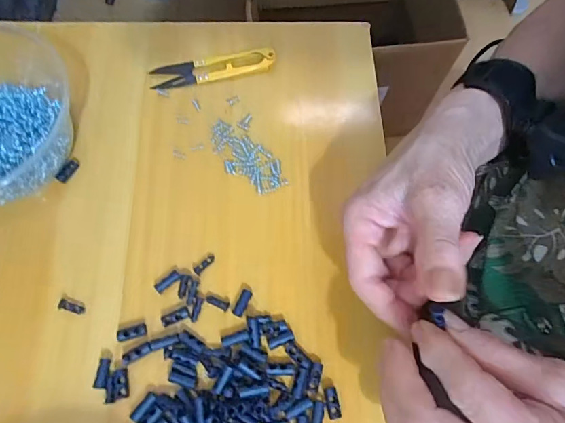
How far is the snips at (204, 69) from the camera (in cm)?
35.4
